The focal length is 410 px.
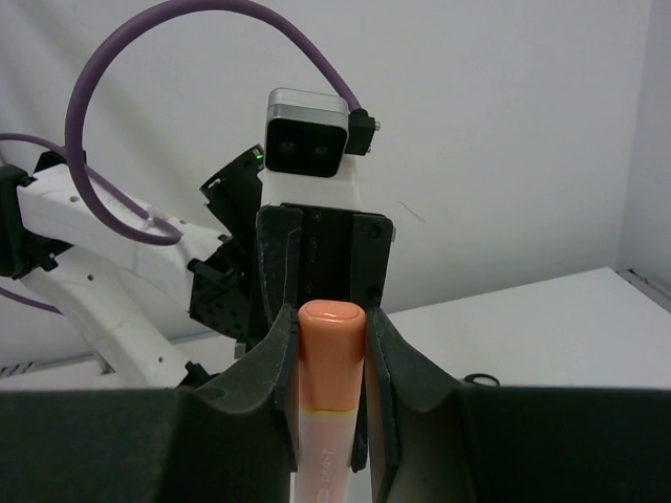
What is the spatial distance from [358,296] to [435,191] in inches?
24.36

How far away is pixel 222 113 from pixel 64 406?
0.722 meters

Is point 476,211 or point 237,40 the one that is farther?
point 476,211

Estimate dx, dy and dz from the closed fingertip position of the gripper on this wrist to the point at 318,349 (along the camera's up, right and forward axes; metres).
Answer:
(-0.007, -0.005, -0.018)

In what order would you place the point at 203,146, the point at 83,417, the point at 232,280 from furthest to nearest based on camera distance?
the point at 203,146 → the point at 232,280 → the point at 83,417

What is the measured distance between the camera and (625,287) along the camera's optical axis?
702 mm

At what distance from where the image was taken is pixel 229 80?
665mm

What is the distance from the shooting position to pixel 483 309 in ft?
2.404

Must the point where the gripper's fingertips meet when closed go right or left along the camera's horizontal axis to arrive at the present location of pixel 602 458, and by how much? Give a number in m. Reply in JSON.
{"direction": "right", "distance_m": 0.022}

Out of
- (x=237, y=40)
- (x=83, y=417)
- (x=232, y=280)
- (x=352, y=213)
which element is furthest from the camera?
(x=237, y=40)

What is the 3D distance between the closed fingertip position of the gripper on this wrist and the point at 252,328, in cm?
9.2

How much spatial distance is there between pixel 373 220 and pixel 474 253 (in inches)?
27.20

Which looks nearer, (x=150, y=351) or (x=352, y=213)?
(x=352, y=213)

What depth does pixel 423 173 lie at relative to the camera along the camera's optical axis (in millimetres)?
769

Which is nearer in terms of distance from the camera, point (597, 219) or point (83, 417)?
point (83, 417)

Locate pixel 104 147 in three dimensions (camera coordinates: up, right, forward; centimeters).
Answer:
(18.4, -40.5, 70.0)

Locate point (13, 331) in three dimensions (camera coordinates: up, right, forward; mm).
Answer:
(-158, -670, 834)

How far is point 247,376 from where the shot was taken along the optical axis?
0.086 m

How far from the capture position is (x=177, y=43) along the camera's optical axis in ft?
2.081

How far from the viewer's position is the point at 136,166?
28.33 inches

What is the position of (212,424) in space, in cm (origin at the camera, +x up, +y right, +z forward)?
(-1.8, -1.4, 4.3)

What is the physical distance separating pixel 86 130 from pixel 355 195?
0.657m

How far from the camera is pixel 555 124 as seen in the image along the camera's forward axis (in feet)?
2.434

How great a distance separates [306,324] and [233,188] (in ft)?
0.569

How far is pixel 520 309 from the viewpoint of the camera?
710 millimetres

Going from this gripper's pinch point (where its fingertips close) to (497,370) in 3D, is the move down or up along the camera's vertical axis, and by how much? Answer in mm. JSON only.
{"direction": "down", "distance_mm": 148}

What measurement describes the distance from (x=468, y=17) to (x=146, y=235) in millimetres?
604
